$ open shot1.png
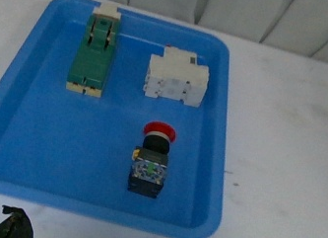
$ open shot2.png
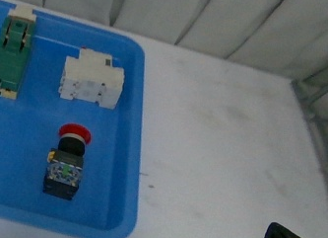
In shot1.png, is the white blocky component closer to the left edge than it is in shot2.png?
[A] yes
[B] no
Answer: B
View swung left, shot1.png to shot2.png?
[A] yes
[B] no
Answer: B
